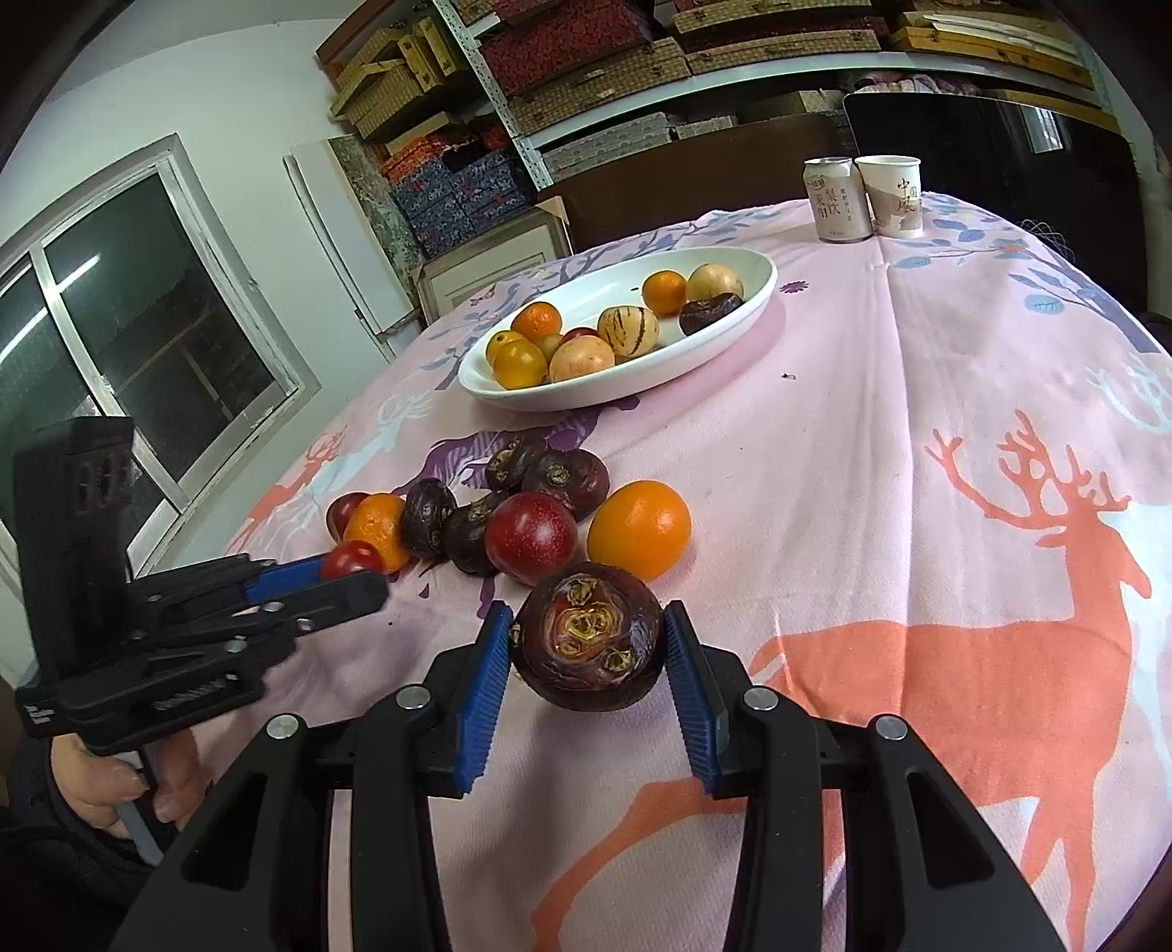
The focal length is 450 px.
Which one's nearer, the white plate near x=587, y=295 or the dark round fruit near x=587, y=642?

The dark round fruit.

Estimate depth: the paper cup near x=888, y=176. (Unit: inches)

10.7 inches.

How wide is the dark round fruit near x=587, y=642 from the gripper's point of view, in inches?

1.5 inches.

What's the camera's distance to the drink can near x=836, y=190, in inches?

12.4 inches.

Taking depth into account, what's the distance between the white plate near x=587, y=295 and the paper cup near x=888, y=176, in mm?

335 millimetres.

